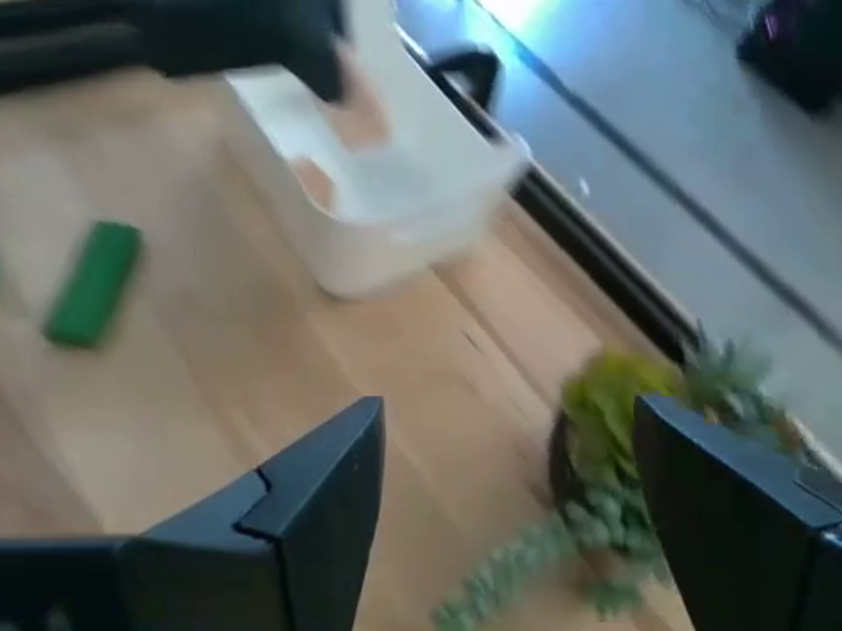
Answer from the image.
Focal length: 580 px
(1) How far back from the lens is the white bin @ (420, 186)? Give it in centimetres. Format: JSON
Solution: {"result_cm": 42.2}
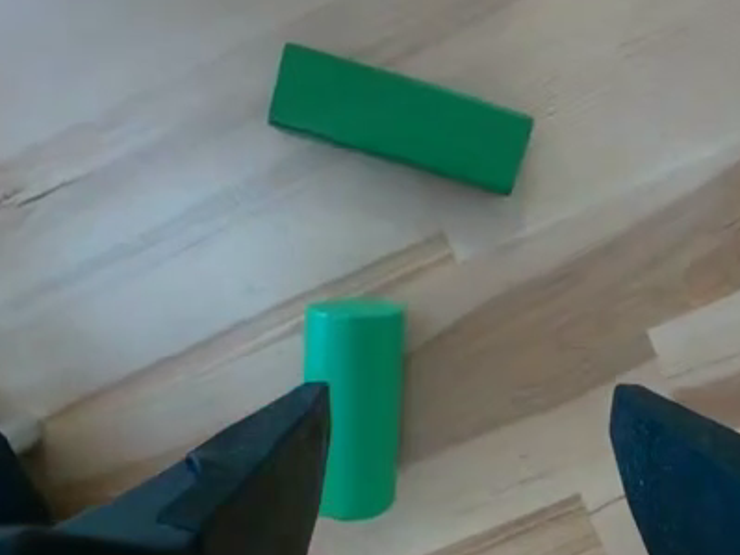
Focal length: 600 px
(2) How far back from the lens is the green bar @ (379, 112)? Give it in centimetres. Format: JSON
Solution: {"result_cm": 17.3}
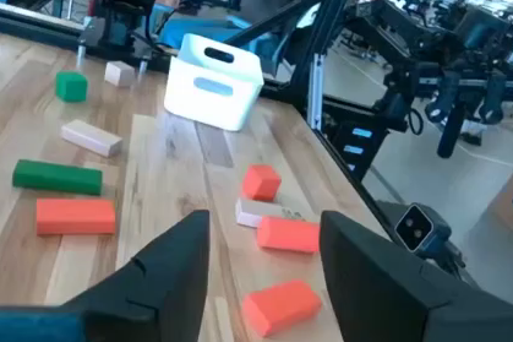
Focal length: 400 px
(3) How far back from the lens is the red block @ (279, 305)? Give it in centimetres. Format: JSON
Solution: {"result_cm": 30.8}
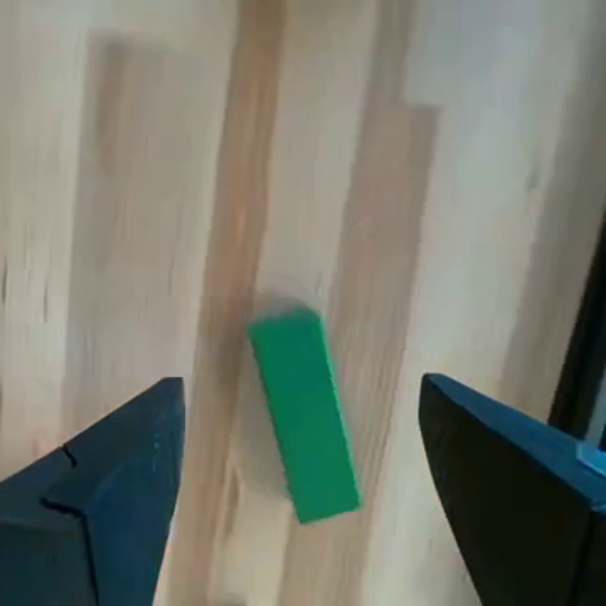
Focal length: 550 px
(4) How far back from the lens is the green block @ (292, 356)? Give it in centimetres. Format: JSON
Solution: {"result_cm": 19.0}
